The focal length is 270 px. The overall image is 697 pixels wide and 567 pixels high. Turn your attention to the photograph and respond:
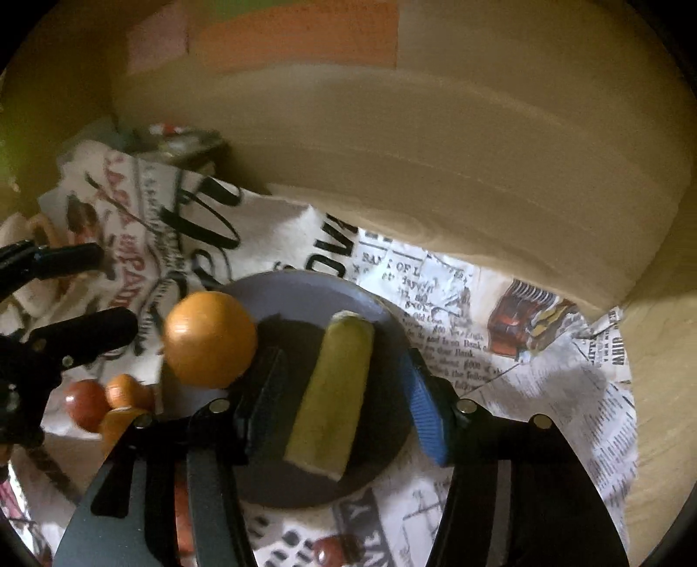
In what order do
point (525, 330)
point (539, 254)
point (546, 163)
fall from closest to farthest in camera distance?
point (546, 163), point (539, 254), point (525, 330)

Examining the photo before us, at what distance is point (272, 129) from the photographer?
0.231 meters

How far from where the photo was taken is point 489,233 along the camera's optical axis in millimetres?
224

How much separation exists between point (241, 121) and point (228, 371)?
0.247m

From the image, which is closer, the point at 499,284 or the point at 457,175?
the point at 457,175

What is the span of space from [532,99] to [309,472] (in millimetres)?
307

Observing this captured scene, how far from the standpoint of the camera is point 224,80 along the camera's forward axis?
201 mm

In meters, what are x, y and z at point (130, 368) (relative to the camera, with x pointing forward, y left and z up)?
(0.180, 0.188, -0.072)

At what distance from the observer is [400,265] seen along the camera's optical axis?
273mm

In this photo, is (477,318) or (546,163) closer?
(546,163)

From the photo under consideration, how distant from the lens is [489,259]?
240 millimetres

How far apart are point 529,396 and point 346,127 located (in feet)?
0.965

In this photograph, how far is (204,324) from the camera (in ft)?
0.465

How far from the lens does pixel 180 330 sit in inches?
5.51

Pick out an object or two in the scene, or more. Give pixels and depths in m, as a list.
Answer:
- grey plate (305, 288): 0.236 m

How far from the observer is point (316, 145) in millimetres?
230

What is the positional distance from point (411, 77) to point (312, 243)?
17.8cm

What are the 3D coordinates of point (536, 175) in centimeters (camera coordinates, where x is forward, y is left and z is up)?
(16.7, -16.4, 9.5)
